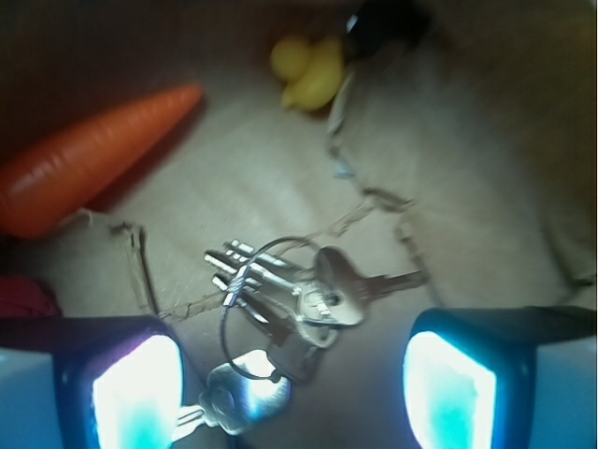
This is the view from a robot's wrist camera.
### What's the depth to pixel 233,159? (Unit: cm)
14.1 cm

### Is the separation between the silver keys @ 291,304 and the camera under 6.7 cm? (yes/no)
No

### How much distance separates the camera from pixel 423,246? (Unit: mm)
134 mm

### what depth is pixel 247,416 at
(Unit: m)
0.108 m

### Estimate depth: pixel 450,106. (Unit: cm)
14.4 cm

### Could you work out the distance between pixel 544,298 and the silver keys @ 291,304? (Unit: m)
0.112 m

